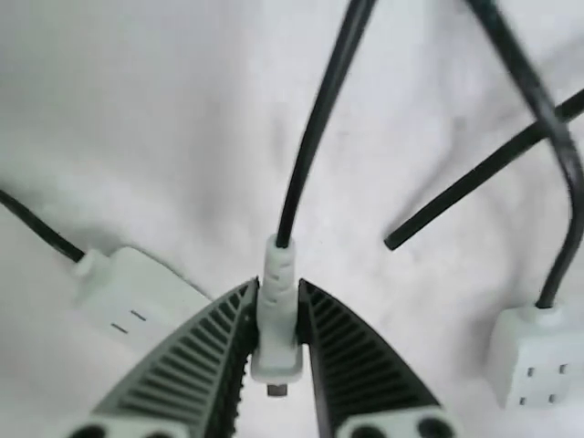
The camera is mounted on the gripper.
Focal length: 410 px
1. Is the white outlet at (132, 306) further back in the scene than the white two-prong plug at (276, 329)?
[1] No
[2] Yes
[2]
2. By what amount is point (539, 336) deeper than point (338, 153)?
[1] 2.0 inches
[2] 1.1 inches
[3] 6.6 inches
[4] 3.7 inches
[2]
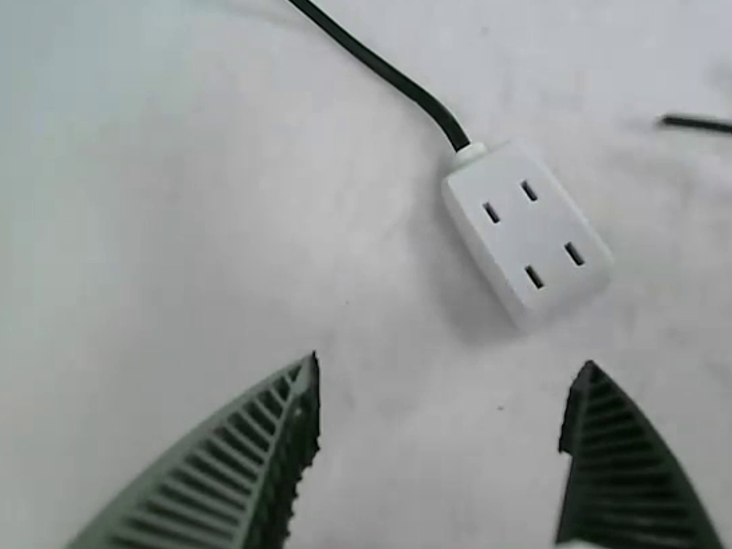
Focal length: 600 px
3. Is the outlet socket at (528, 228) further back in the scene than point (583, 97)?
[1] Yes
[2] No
[2]
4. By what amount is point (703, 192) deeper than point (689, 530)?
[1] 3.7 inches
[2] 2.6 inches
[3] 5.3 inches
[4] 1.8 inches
[1]
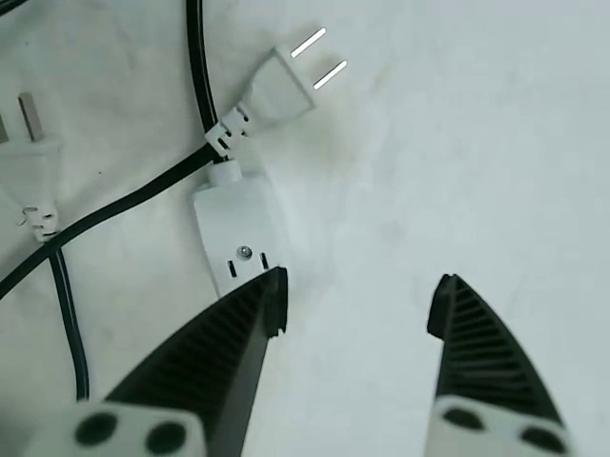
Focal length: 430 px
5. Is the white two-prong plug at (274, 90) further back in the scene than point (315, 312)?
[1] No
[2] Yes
[1]
